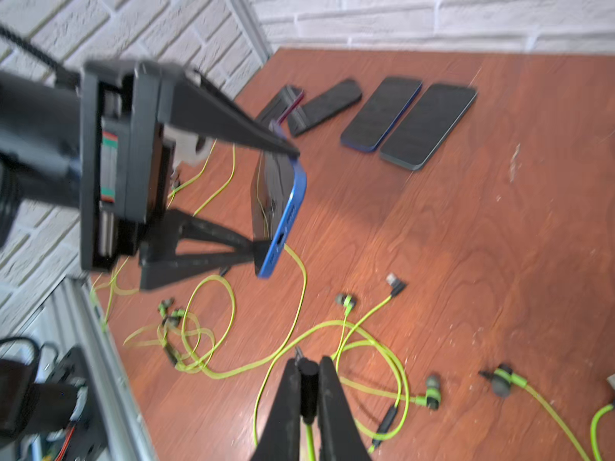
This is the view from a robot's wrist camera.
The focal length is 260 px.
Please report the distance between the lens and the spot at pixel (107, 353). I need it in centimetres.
Approximately 43.0 cm.
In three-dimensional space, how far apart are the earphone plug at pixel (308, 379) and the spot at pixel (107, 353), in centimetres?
Approximately 49.9 cm.
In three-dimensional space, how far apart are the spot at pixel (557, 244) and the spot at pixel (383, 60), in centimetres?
Approximately 39.9 cm.
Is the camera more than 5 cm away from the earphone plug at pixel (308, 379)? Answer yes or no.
Yes.
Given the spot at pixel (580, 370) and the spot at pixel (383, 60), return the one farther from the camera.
The spot at pixel (383, 60).
